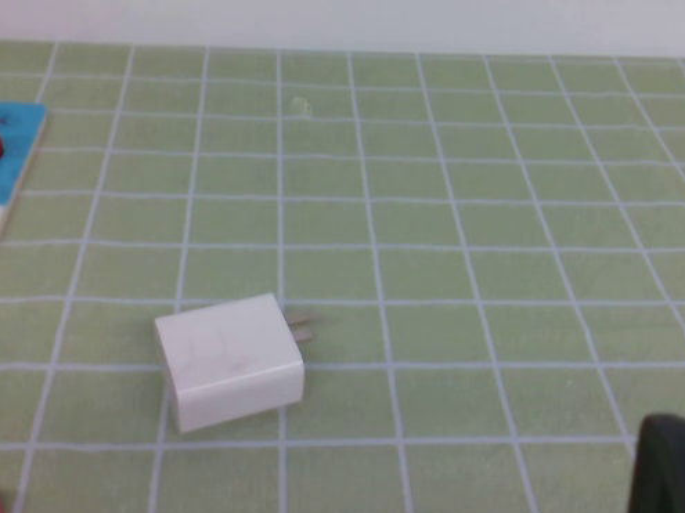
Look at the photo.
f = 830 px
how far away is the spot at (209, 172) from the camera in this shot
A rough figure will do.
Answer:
~47 cm.
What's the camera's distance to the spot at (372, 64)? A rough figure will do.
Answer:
~57 cm.
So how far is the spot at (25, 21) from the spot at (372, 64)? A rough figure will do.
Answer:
~23 cm.
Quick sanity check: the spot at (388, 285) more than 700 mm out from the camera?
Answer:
No.
